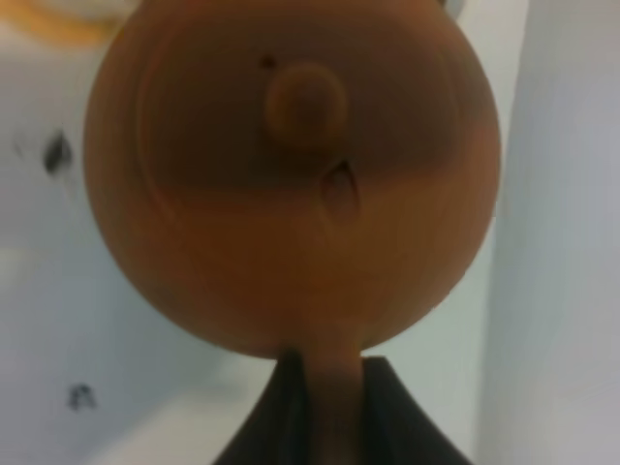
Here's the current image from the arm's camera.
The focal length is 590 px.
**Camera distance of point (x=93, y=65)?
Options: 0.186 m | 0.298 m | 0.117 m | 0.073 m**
0.186 m

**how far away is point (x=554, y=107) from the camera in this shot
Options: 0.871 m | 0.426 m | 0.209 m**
0.426 m

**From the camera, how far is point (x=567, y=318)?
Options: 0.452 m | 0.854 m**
0.452 m

